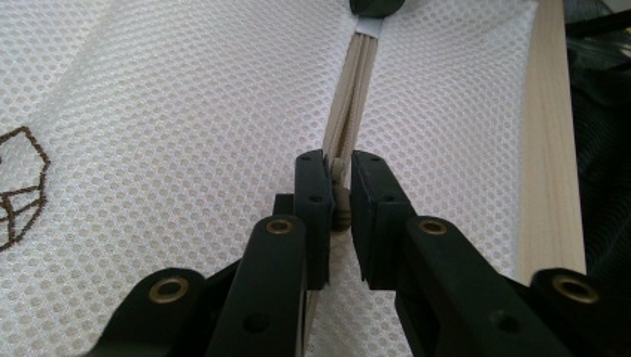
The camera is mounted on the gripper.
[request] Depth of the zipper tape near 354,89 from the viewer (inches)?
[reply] approx. 6in
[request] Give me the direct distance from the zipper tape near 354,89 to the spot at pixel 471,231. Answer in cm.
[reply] approx. 8cm
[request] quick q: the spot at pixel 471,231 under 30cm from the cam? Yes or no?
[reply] yes
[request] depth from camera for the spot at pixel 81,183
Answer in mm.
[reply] approx. 115mm
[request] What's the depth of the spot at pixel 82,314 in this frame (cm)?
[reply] approx. 10cm
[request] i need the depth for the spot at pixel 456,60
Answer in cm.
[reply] approx. 16cm
